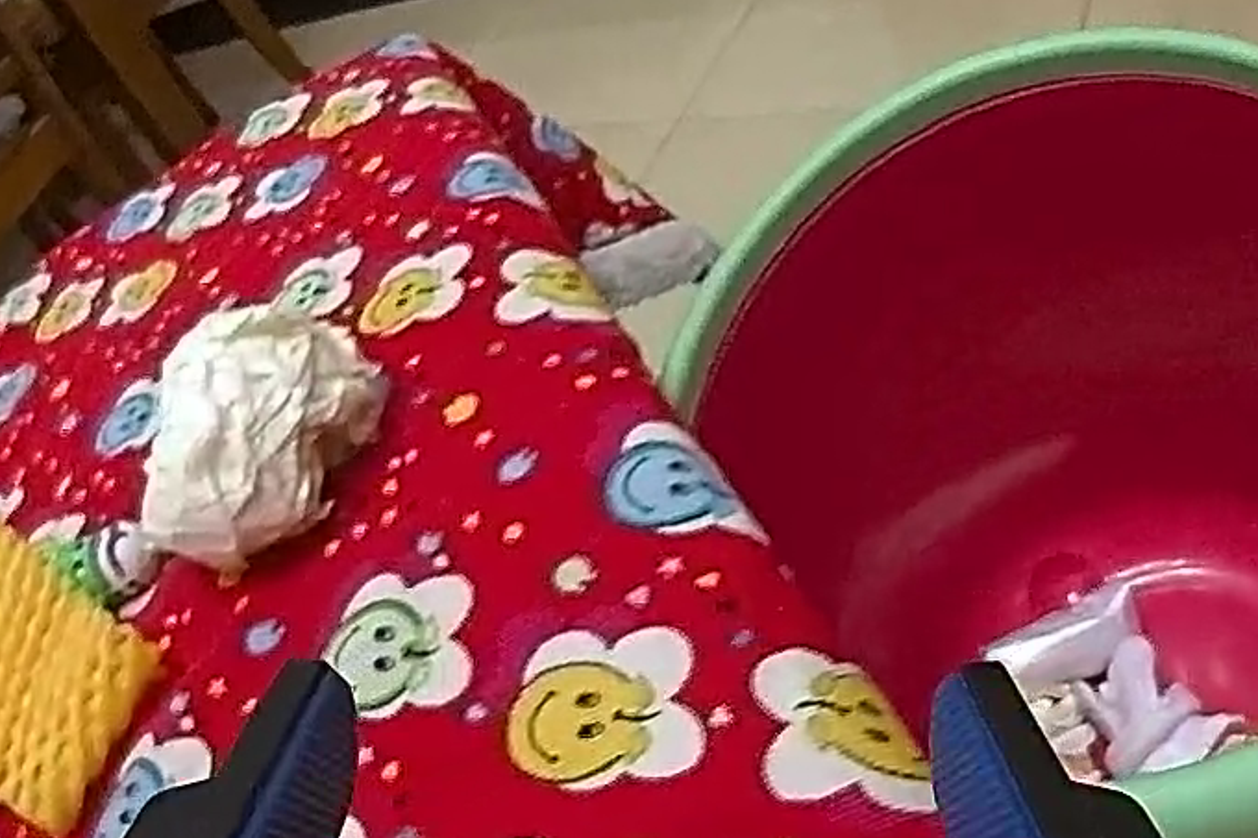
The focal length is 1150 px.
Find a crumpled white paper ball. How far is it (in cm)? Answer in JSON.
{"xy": [256, 435], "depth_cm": 25.7}
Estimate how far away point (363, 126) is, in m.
0.44
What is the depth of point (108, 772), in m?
0.24
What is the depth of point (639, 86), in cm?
155.4
